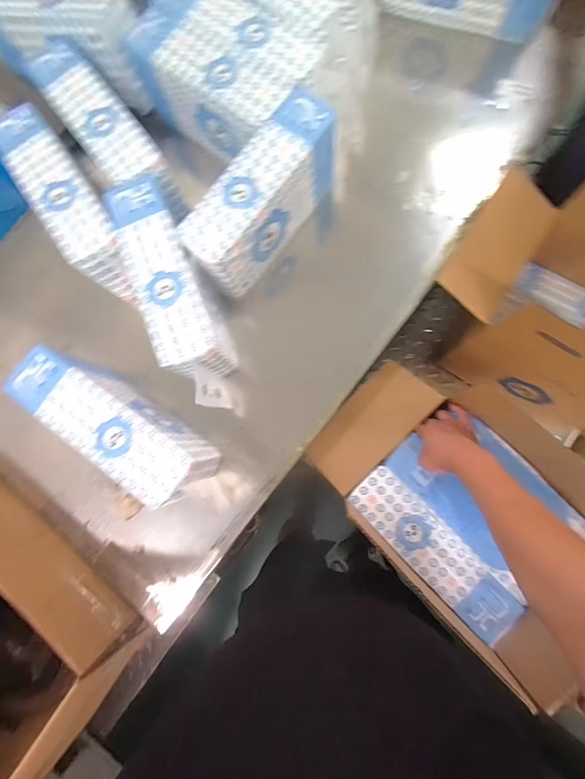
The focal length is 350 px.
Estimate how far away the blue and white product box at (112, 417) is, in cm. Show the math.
Edges: (22, 360), (192, 483)
Real size ≈ 35.6 cm
Size in the image = √((192 - 22)² + (483 - 360)²) = 210 px
Depth = focal length × real size / size in the image = 350 × 35.6 / 210 = 59.3 cm
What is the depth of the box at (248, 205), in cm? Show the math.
Edges: (333, 112), (200, 266)
Real size ≈ 36.1 cm
Size in the image = √((333 - 200)² + (266 - 112)²) = 203 px
Depth = focal length × real size / size in the image = 350 × 36.1 / 203 = 62.2 cm
